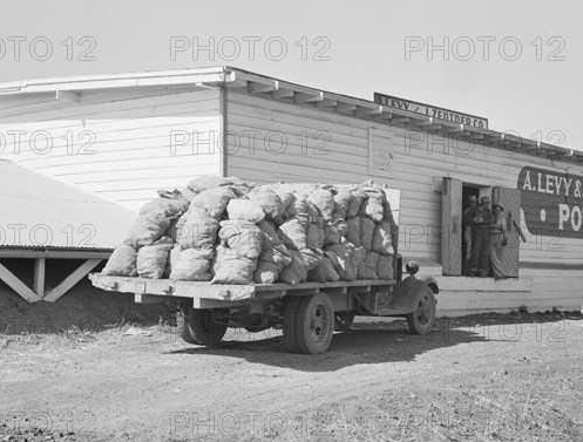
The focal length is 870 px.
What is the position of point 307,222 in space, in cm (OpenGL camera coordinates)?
(23, -2, -1215)

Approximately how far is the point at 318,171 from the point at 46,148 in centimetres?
600

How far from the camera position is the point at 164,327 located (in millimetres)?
14633

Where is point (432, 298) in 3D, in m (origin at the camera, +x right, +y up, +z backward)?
(2.50, -1.38, -15.54)

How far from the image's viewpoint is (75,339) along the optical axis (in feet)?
42.8

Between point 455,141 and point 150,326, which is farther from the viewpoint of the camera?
point 455,141

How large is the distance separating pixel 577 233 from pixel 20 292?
18.2 m

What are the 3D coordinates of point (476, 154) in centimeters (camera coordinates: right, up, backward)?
(467, 168, -2196)

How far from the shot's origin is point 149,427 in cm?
780

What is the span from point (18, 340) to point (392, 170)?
376 inches

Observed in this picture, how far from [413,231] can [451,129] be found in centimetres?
258

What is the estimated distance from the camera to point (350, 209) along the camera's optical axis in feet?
43.7

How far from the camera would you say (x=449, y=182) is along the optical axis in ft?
67.5

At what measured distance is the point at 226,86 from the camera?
15.4 m

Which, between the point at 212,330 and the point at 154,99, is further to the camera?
the point at 154,99

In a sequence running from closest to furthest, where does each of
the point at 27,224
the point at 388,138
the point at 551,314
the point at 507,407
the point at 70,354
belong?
the point at 507,407 < the point at 70,354 < the point at 27,224 < the point at 388,138 < the point at 551,314

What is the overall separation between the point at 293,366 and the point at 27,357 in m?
3.59

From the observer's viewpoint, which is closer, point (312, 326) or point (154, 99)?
point (312, 326)

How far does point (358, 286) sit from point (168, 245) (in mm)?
3206

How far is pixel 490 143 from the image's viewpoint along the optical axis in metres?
22.3

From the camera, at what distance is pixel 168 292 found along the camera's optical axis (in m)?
11.1

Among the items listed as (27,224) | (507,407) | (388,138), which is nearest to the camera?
(507,407)

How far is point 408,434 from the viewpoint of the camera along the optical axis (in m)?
8.21
